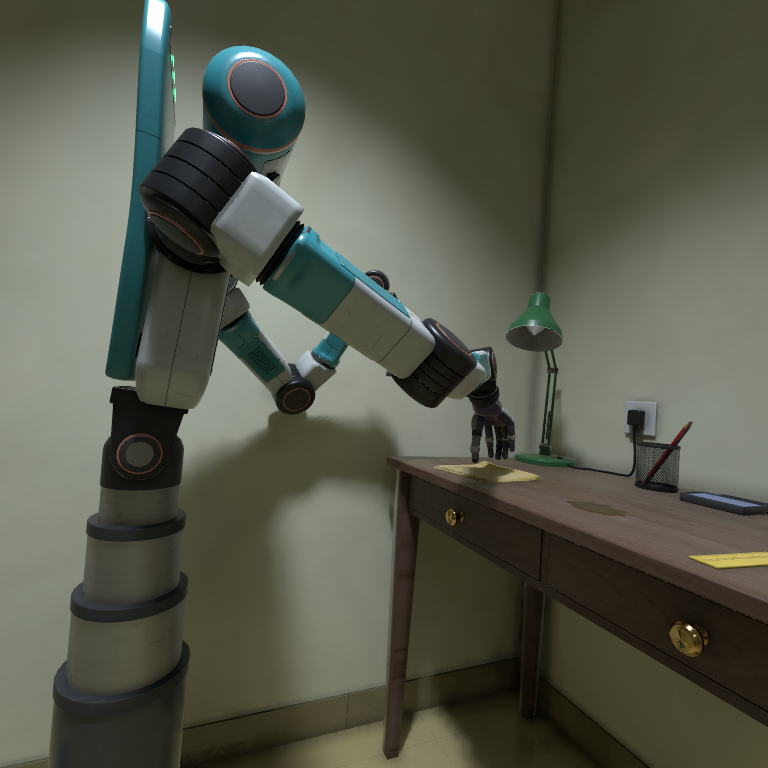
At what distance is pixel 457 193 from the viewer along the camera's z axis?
1.359 m

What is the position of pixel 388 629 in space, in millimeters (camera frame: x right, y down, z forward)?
(12, 644, 1159)

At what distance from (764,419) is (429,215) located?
0.954 meters

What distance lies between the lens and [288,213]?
1.524 ft

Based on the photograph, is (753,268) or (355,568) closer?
(753,268)

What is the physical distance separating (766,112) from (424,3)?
96.3 cm

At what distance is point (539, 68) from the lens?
58.51 inches

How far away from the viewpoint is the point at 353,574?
1227mm

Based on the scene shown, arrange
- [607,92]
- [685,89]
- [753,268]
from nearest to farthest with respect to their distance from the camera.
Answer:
1. [753,268]
2. [685,89]
3. [607,92]

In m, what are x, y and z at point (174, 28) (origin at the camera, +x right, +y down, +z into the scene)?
(-0.495, -0.840, 1.044)

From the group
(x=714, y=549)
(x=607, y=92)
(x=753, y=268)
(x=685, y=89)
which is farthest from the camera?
(x=607, y=92)

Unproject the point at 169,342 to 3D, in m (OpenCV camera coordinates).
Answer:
(-0.260, -0.050, 0.536)

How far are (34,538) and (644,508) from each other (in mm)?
1209

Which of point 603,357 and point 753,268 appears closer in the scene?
point 753,268

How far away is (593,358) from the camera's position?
1.272 m

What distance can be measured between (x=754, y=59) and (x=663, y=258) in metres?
0.425

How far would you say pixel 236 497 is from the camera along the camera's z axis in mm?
1103

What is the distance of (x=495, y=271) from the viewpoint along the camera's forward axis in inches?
55.77

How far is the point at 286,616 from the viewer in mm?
1154

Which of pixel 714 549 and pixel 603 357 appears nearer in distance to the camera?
pixel 714 549

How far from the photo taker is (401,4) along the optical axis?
1.280 metres

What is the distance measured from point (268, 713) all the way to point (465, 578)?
646 mm

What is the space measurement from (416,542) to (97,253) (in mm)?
1019
